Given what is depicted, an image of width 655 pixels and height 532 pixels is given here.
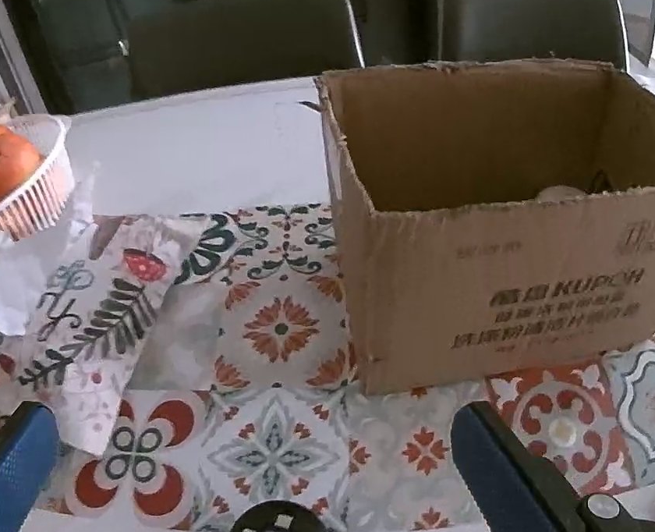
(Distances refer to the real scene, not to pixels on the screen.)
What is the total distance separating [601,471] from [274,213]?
1.123ft

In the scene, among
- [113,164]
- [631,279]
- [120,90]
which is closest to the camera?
[631,279]

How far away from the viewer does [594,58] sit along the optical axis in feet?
2.475

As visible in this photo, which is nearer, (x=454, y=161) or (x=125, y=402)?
(x=125, y=402)

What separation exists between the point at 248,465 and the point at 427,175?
239mm

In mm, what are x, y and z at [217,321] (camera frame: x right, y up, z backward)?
(-83, -42, -353)

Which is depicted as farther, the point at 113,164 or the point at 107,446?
the point at 113,164

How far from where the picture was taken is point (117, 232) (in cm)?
33.8

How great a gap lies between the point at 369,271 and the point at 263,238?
0.217m

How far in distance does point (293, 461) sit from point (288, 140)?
36.7 cm

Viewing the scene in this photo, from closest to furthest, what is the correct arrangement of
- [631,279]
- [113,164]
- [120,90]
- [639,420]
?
[631,279] < [639,420] < [113,164] < [120,90]

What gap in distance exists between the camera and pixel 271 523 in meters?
0.223

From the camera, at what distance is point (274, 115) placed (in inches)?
22.69

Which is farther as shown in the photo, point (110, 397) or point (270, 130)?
point (270, 130)

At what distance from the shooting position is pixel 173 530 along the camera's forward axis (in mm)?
242

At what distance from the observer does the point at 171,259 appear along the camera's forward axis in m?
0.366

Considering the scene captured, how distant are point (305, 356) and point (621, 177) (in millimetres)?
282

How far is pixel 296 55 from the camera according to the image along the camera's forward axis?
2.188 feet

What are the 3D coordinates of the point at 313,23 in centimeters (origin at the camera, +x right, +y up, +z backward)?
(-1.1, 36.0, -65.0)

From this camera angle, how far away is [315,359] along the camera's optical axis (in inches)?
12.71

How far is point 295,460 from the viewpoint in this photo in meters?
0.274

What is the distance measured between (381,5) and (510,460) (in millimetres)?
1730

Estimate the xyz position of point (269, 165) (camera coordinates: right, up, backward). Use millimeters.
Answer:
(-60, 106, -495)
